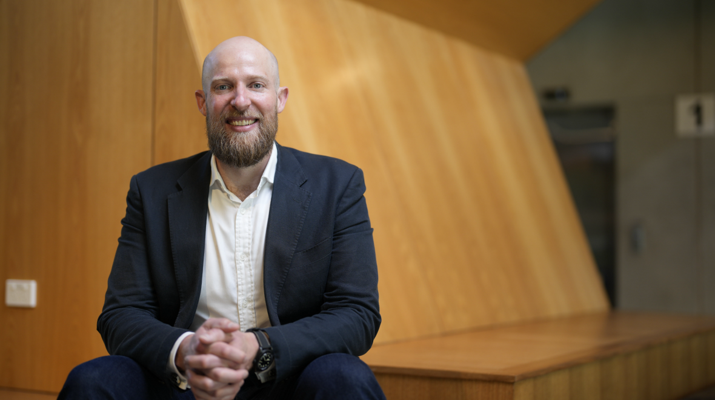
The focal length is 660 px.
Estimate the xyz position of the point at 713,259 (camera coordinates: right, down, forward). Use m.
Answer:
(2.81, 0.47, 5.19)

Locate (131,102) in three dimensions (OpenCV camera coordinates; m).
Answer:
(-0.85, -0.36, 2.45)

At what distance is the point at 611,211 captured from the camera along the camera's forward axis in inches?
221

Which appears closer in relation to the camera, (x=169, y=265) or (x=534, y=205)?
(x=169, y=265)

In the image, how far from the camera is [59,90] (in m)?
2.55

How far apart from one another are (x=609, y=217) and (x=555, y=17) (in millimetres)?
2149

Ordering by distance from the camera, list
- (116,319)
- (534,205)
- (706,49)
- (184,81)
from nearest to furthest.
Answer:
(116,319) < (184,81) < (534,205) < (706,49)

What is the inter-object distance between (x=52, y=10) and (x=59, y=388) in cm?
147

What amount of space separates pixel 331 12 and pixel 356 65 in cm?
27

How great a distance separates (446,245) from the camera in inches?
129

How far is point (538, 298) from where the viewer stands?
3844 mm

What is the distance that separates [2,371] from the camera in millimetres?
2602

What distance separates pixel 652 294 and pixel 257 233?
4526 millimetres

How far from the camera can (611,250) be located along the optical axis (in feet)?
18.4

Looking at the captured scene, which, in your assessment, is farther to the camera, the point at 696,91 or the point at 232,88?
the point at 696,91

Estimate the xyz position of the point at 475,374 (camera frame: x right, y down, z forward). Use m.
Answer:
(0.37, 0.55, 2.08)

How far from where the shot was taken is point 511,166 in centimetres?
408

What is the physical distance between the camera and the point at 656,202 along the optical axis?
5.41 meters

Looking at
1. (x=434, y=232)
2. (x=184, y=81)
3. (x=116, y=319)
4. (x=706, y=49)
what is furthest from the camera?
(x=706, y=49)

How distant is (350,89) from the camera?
296cm

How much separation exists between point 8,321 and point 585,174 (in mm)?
4660

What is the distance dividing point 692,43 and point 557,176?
1.89 metres

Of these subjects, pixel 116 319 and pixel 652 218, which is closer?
pixel 116 319
